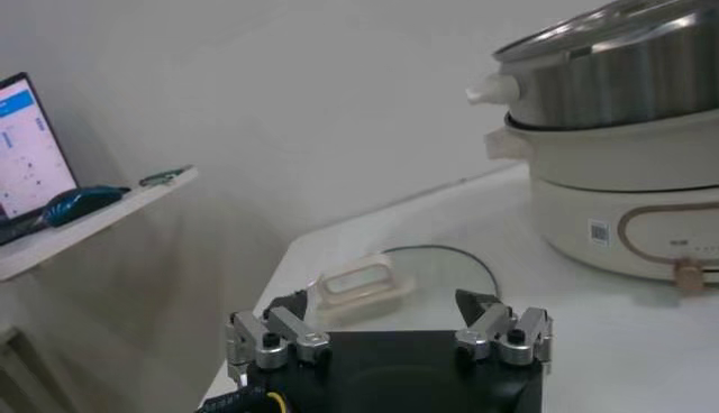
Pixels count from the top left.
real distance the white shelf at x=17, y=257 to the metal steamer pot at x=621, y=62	55.6 cm
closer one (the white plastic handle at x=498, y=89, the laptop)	the white plastic handle
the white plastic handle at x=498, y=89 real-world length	5.3 cm
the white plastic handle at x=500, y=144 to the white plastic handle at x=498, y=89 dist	6.3 cm
